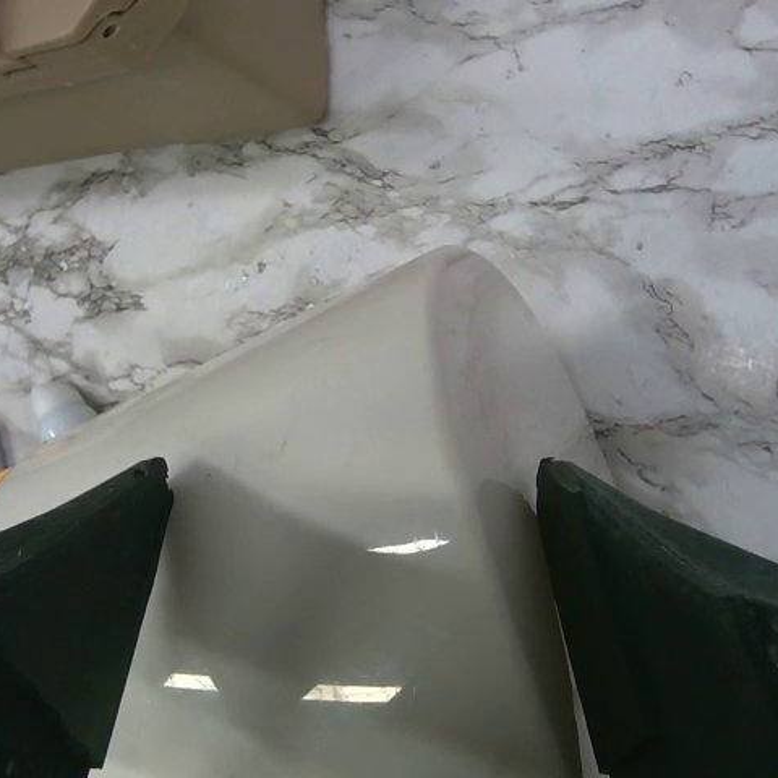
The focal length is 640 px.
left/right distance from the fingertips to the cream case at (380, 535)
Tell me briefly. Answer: Approximately 0.5cm to the right.
